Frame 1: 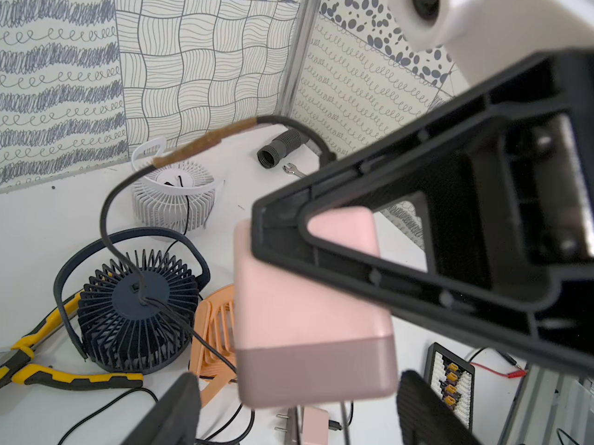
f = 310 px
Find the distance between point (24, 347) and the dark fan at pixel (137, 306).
about 0.116 m
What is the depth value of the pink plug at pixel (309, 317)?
about 0.080 m
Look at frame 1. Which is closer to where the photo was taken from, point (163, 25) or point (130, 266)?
point (130, 266)
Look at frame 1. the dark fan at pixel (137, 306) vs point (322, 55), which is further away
point (322, 55)
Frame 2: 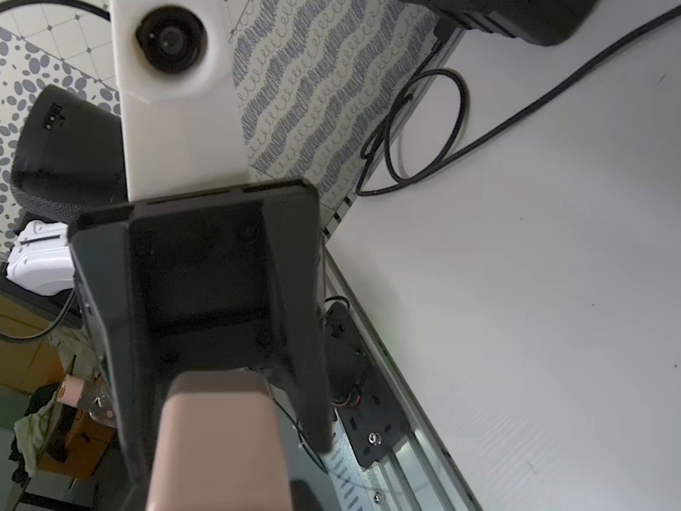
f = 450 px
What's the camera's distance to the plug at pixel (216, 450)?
about 0.080 m
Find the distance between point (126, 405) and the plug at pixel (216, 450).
about 0.040 m
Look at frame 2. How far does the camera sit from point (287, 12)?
about 0.646 m
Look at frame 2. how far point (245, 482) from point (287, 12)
about 0.676 m
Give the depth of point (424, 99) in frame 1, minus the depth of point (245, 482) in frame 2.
0.499 m
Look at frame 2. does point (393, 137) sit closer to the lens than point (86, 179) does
no
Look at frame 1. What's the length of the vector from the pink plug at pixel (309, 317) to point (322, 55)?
about 0.741 m
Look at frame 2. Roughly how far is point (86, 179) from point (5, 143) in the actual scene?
about 0.535 m
